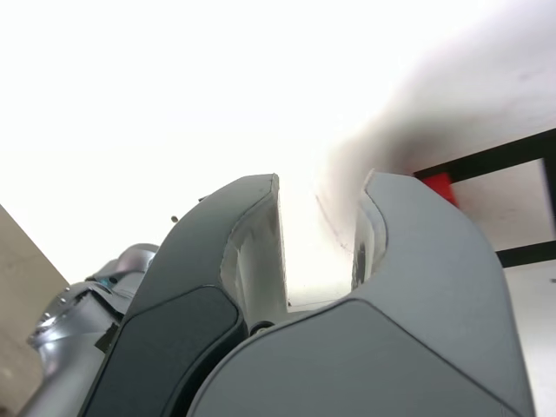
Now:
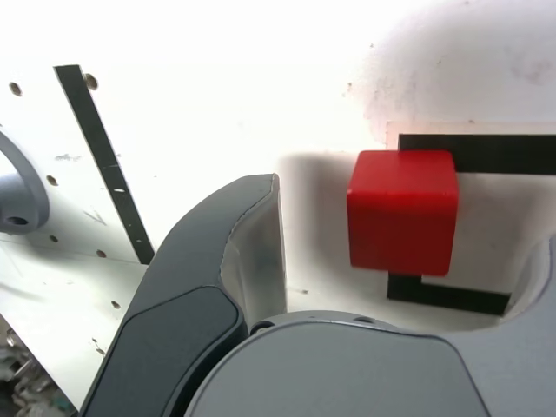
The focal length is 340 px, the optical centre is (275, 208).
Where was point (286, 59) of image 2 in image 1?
[335, 155]
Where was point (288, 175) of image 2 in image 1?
[356, 216]
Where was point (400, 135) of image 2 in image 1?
[414, 173]
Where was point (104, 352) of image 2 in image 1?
hidden
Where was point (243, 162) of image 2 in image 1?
[326, 218]
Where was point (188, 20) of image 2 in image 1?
[275, 152]
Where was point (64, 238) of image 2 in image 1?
hidden
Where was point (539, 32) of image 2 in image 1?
[462, 104]
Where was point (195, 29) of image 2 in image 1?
[280, 155]
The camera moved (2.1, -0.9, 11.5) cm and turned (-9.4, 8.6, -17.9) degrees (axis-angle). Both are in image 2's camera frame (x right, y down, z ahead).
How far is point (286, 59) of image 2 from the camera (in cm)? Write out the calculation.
Match in image 1: (335, 155)
Lens distortion: small
Without the rotation = (335, 155) rotated by (9.4, -8.6, 17.9) degrees = (308, 112)
Shift in y = 112 - 59 = 53 px
Pixels from centre = 112 - 208 = -96 px
Depth = (focal length * move down - pixels from centre * move ahead) / shift = (340 * (-0.9) - (-96) * 11.5) / 53 = (-306 - (-1104)) / 53 = 798 / 53 = 15.1 cm
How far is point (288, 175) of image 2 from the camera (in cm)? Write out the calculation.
Match in image 1: (356, 216)
Lens distortion: small
Without the rotation = (356, 216) rotated by (9.4, -8.6, 17.9) degrees = (307, 178)
Shift in x = 307 - 288 = 19 px
Pixels from centre = 307 - 275 = 32 px
Depth = (focal length * move right - pixels from centre * move ahead) / shift = (340 * 2.1 - 32 * 11.5) / 19 = (714 - 368) / 19 = 346 / 19 = 18.2 cm
